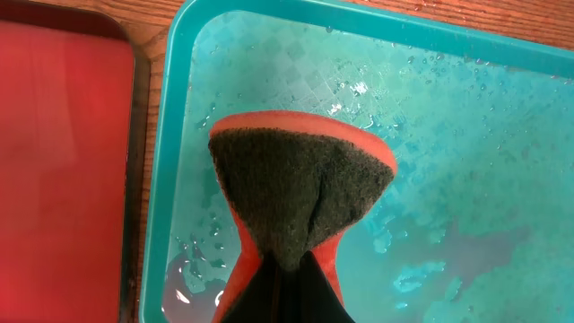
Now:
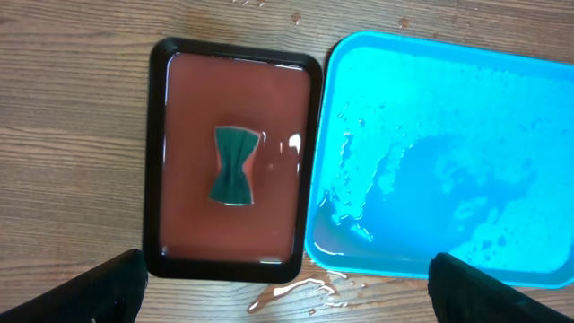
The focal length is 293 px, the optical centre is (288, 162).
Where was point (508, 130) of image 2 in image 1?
[483, 159]
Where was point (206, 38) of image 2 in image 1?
out of view
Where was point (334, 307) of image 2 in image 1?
out of view
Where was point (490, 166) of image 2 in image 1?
[451, 214]
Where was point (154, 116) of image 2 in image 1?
out of view
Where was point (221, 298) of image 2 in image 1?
out of view
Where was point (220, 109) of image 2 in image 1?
out of view
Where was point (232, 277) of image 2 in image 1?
out of view
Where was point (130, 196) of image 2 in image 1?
out of view
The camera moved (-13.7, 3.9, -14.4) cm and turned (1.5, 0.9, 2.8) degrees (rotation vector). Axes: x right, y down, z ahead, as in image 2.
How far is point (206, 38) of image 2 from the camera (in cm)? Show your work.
In image 1: out of view, so can't triangulate
Estimated depth ≈ 34.3 cm
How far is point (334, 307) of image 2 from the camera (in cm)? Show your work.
In image 1: out of view, so can't triangulate
Estimated depth ≈ 40.7 cm
